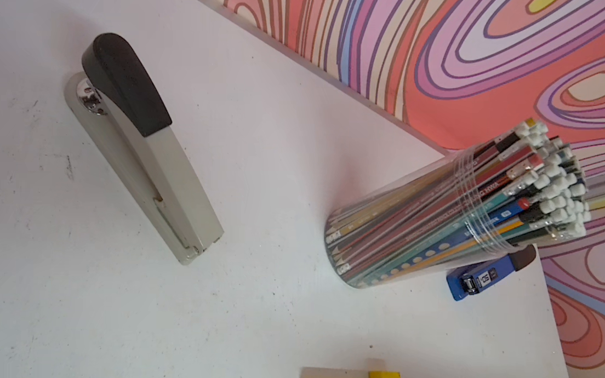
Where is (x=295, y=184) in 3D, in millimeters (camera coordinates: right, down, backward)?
(-10, -3, -374)

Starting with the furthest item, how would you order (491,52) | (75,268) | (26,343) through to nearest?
(491,52) > (75,268) > (26,343)

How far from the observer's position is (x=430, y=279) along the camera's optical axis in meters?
0.478

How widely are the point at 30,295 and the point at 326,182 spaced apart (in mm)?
290

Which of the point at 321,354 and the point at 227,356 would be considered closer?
the point at 227,356

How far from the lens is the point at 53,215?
0.214 m

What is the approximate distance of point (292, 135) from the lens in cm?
39.6

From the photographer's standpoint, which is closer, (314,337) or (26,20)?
(26,20)

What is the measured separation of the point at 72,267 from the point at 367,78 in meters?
0.430

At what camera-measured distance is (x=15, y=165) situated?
0.209 meters

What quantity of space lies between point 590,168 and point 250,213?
0.688 metres

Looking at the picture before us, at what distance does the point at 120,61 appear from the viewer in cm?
22.0

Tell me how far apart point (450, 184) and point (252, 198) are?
6.19 inches

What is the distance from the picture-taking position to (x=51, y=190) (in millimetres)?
218

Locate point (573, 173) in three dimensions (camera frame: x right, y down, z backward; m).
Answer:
(0.172, -0.007, -0.272)

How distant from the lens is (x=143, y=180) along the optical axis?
0.827ft

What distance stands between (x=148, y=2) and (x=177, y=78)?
71mm

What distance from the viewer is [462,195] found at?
0.284m

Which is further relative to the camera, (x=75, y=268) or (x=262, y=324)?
(x=262, y=324)

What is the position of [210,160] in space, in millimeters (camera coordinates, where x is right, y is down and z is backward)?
(-81, -23, -314)

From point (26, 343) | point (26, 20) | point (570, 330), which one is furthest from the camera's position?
point (570, 330)

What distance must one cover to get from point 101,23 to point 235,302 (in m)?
0.235

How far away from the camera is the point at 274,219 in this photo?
0.341 metres
